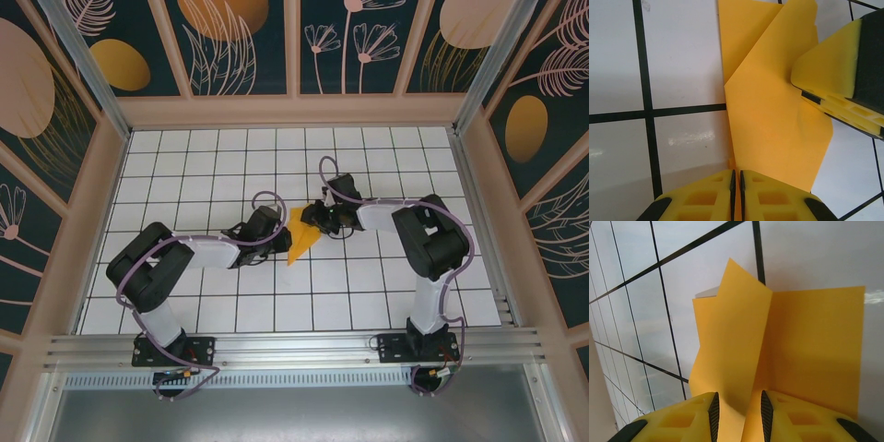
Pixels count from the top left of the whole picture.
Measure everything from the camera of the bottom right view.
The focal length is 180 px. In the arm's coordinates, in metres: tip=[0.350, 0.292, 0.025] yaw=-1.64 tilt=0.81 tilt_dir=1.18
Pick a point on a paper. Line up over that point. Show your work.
Paper: at (727, 341)
Going straight down, the gripper lands at: (740, 400)
Error right in the image: about -0.009 m
Error up in the image: about 0.030 m
Image right, in the arm's axes = (cos(yaw), sin(yaw)) = (cos(-1.64), sin(-1.64)) = (-0.069, -0.998)
Image up, in the arm's axes = (-sin(yaw), cos(yaw)) = (0.998, -0.069)
Move = error right * image right + error up * image up = -0.009 * (-0.069, -0.998) + 0.030 * (0.998, -0.069) = (0.031, 0.007) m
Target = tip + move = (0.350, 0.292) + (0.031, 0.007) = (0.381, 0.299) m
Length of the move = sqrt(0.031^2 + 0.007^2) = 0.032 m
Lined up before moving (within 0.02 m)? 0.032 >= 0.02, so no
